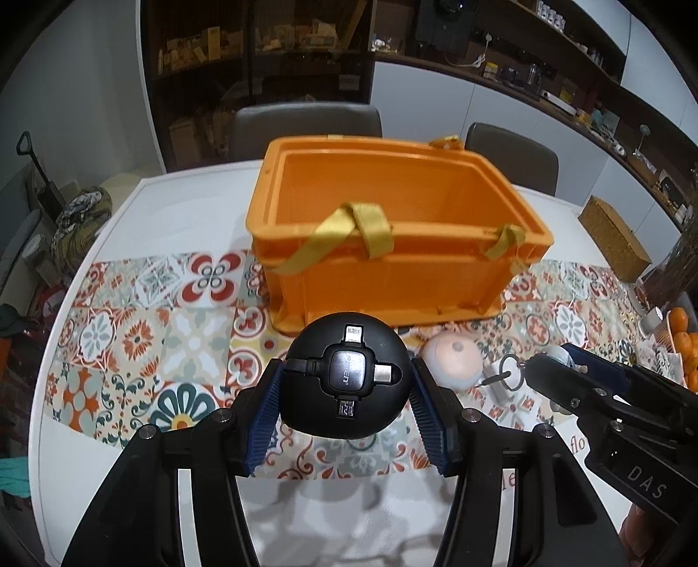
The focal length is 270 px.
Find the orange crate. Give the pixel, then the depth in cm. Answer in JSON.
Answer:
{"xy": [393, 279], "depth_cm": 24.7}

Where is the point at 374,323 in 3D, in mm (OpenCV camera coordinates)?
(12, 12, 114)

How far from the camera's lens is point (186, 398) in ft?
0.772

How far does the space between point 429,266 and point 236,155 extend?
0.561m

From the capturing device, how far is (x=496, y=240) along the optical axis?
19.7 cm

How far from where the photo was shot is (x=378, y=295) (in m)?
0.272

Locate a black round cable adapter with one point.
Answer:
[345, 375]

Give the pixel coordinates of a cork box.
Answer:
[615,238]

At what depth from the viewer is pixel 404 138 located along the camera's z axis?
2.855 ft

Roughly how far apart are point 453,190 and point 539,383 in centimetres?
32.6

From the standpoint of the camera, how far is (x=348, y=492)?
20.0 cm

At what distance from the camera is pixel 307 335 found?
0.369ft

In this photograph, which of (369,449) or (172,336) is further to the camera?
(172,336)

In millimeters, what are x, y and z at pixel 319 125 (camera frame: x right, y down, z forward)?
(-63, -412, 549)

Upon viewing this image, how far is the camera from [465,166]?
0.321 metres

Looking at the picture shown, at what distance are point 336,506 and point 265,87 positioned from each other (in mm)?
1473

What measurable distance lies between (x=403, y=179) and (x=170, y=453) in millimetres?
373

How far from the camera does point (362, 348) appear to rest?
0.107 m

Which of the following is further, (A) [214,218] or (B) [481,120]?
(B) [481,120]

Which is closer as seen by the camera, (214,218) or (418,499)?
(418,499)
